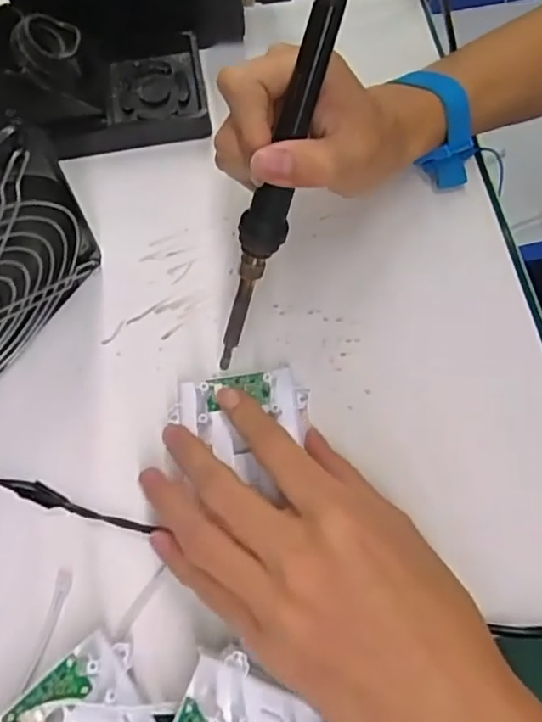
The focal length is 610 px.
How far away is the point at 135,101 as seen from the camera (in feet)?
1.187

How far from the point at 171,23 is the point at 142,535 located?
0.294 metres

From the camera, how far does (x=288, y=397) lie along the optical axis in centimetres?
32.6

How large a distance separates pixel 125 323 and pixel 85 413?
0.050 metres

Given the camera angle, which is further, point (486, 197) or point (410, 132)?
point (486, 197)

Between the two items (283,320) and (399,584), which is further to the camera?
(283,320)

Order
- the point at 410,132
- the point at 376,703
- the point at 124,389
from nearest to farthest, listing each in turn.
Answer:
the point at 376,703 → the point at 410,132 → the point at 124,389

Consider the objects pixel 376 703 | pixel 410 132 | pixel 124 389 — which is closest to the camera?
pixel 376 703

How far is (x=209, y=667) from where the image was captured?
0.286m

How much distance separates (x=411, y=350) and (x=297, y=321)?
0.211 feet

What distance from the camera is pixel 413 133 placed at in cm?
30.7

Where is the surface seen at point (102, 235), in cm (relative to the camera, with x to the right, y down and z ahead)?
(-10.0, -7.7, 35.5)

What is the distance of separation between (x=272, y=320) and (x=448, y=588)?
150 millimetres

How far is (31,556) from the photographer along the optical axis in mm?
321

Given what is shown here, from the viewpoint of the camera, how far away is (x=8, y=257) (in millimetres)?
253

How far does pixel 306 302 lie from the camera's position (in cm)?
35.0

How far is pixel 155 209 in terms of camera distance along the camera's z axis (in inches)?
14.03

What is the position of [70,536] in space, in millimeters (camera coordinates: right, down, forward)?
(-95, 77, 321)

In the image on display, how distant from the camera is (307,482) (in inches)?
10.58

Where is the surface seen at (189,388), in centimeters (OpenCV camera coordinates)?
(-4.2, 0.9, 32.6)

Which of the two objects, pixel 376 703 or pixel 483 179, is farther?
pixel 483 179

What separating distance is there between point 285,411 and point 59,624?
135 millimetres

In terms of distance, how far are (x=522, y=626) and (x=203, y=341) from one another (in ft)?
0.649
